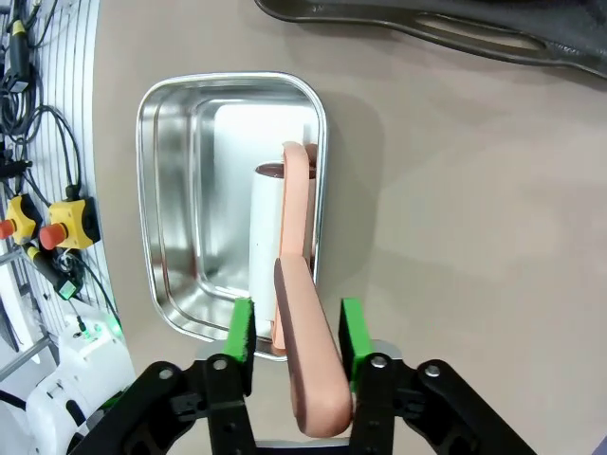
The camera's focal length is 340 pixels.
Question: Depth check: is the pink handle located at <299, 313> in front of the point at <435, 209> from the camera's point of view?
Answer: Yes

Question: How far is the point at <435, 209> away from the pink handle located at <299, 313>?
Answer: 13.1 cm

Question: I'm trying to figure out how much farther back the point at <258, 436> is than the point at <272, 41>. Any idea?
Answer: 14.2 cm

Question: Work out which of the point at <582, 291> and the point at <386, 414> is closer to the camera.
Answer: The point at <386, 414>

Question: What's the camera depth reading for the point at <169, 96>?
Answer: 20.1 cm

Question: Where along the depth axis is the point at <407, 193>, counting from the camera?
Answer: 22.2 cm

